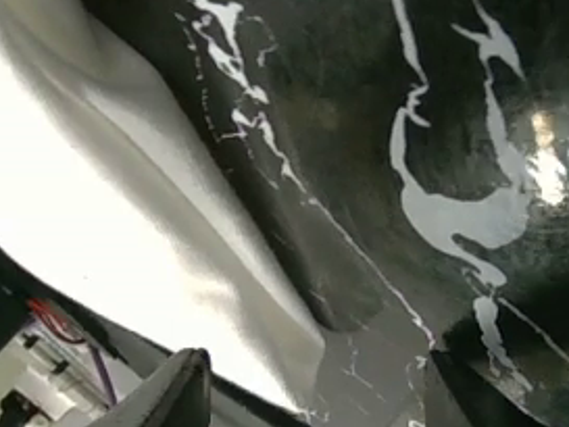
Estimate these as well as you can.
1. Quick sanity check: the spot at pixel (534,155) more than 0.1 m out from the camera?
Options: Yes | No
No
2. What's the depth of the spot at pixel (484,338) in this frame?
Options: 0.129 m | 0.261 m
0.129 m
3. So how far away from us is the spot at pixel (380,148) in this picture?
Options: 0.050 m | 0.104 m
0.104 m
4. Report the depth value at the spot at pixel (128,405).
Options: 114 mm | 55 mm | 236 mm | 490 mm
114 mm
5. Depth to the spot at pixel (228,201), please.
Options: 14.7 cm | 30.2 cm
14.7 cm
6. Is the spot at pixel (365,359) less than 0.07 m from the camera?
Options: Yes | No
No
